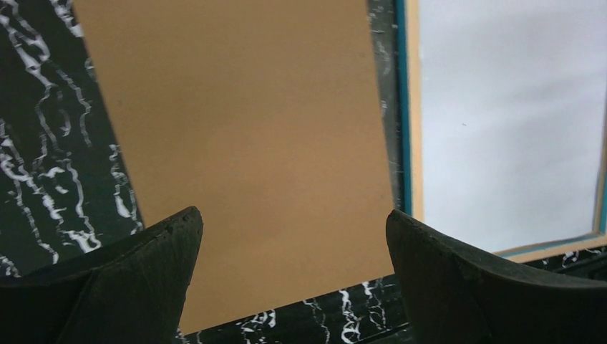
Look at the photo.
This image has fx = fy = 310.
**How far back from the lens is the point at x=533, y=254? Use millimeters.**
463 mm from the camera.

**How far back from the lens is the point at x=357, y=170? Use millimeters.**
390 mm from the camera.

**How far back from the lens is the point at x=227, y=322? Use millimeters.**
405 mm from the camera.

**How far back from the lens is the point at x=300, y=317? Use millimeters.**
422 mm from the camera.

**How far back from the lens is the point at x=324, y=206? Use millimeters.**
391 mm from the camera.

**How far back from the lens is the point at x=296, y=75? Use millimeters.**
354 mm from the camera.

